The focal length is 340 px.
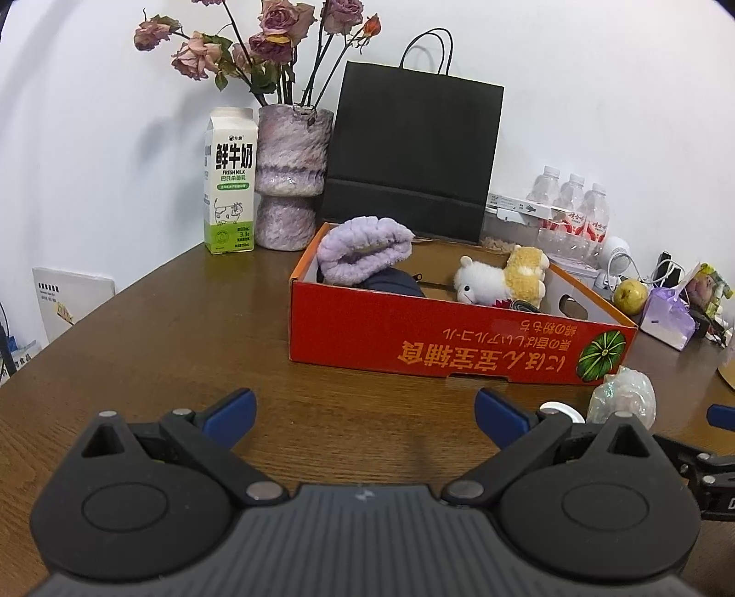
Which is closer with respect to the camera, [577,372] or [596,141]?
[577,372]

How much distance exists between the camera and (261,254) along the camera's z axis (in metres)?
0.523

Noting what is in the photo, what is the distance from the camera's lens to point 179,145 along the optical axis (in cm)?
58.3

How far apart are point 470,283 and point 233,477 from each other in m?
0.396

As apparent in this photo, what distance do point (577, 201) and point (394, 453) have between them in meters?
0.622

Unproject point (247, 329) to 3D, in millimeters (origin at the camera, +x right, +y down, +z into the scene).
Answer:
(-113, 22, 312)

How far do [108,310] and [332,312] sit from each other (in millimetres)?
263

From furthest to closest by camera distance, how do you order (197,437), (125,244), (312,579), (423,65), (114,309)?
1. (125,244)
2. (423,65)
3. (114,309)
4. (197,437)
5. (312,579)

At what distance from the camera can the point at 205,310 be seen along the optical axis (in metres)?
0.333

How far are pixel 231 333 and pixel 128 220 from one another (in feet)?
1.967

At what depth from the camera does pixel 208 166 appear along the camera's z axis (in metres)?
0.449

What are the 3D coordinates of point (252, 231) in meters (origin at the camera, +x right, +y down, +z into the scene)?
(-0.183, -0.120, 0.524)

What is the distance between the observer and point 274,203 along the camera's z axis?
0.523 meters

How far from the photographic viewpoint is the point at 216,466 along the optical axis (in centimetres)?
6.6

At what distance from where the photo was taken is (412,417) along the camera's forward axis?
231 mm

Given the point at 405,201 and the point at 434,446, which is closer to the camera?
the point at 434,446

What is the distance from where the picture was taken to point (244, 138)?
1.473 feet

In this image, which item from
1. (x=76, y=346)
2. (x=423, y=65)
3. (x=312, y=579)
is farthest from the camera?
(x=423, y=65)

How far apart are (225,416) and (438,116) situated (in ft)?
1.659

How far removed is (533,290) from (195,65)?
53.1cm

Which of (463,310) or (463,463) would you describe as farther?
(463,310)

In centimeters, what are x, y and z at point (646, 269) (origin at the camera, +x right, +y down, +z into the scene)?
(69.7, -9.1, 63.6)

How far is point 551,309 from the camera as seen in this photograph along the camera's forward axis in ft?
1.376
